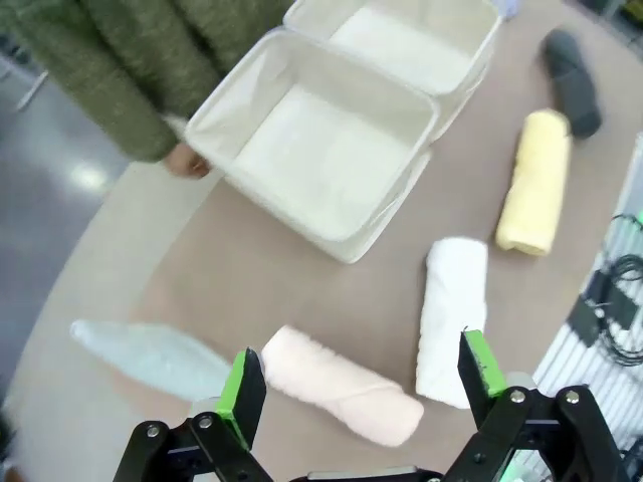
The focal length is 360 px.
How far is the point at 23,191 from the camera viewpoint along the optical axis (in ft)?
5.069

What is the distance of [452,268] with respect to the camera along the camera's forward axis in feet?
1.428

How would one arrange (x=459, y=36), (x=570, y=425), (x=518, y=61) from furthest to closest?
(x=518, y=61) > (x=459, y=36) > (x=570, y=425)

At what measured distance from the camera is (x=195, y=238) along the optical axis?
54.0 centimetres

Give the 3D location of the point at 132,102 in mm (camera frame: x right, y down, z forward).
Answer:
(-233, -187, 401)

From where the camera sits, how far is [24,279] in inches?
57.57

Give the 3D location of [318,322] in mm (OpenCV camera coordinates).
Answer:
(7, 107, 518)

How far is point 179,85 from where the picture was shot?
433mm

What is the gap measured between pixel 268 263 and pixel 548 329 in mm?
456

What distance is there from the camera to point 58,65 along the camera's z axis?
30.8 centimetres

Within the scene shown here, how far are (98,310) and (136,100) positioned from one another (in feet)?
4.312

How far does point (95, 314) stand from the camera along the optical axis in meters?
1.401

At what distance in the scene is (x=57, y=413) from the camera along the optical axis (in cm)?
134.1

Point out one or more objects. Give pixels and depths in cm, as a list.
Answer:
- pink roll (342,386): 41.3 cm

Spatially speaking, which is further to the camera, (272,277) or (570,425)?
(272,277)

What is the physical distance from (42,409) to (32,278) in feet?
2.192

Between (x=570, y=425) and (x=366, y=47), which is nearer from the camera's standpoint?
(x=570, y=425)

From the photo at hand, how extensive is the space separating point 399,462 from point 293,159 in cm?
47.0
